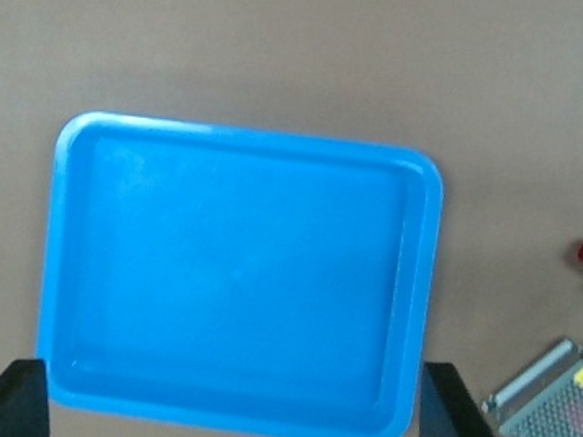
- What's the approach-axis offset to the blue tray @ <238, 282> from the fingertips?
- The blue tray @ <238, 282> is 400 millimeters ahead.
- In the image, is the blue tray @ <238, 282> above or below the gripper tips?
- The blue tray @ <238, 282> appears above the gripper tips in the image.
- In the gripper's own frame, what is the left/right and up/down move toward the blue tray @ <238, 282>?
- It's 22 millimeters to the left and 85 millimeters down.
